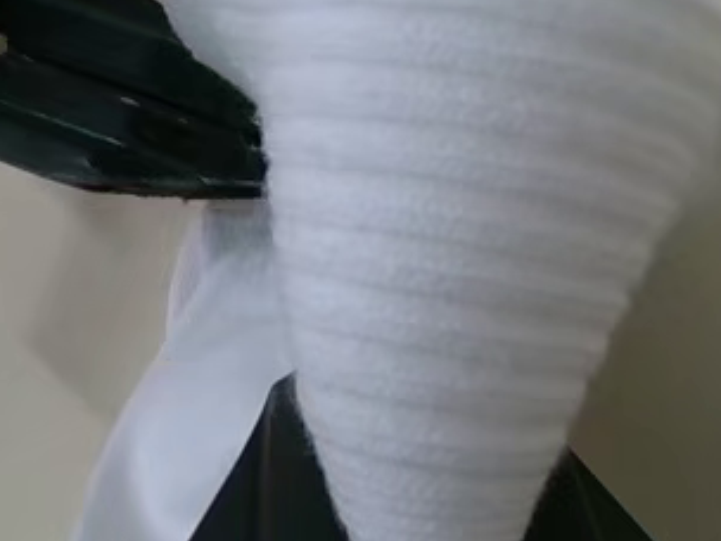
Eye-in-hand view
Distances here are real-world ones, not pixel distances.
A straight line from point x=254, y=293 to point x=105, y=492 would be 3.8 cm long.
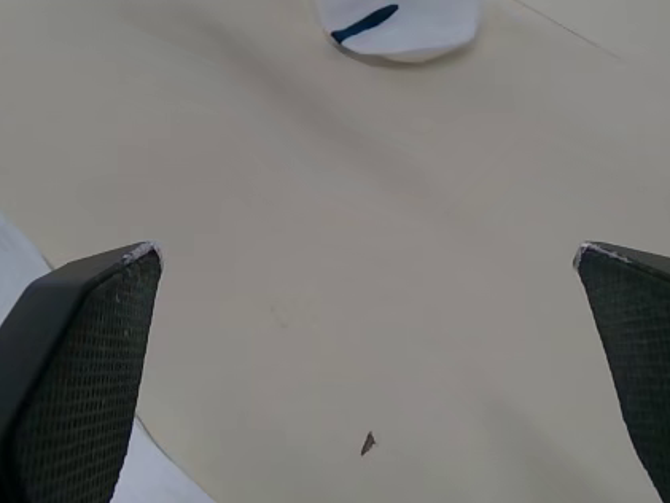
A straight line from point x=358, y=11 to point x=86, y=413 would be 28.0 cm long.
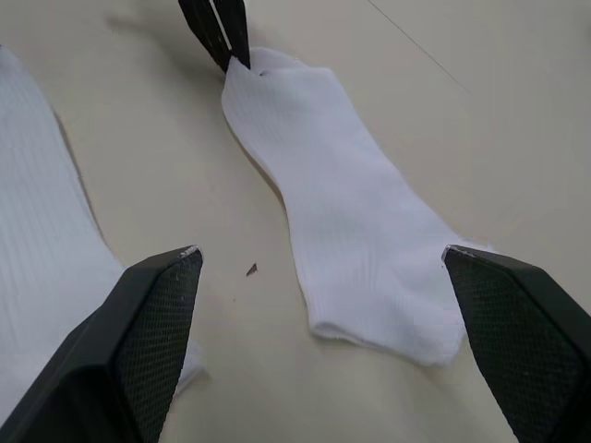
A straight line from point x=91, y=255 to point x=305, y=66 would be 18.1 cm long.
